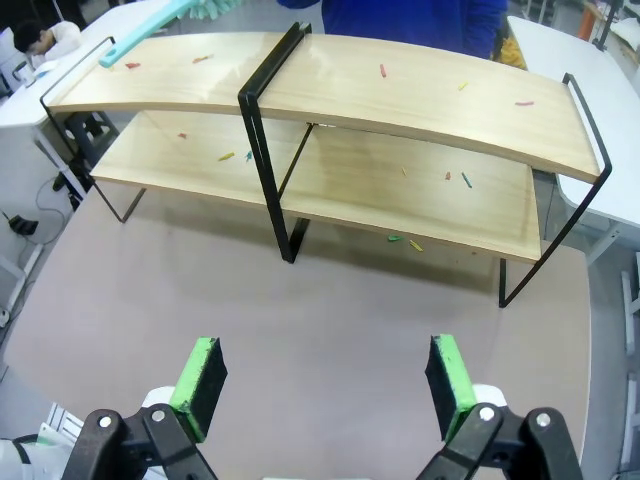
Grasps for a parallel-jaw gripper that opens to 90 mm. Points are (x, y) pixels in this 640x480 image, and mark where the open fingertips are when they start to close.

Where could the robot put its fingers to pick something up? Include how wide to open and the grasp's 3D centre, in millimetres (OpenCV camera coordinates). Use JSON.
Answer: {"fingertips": [[255, 62], [302, 63]], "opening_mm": 64, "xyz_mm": [-53, -235, 419]}

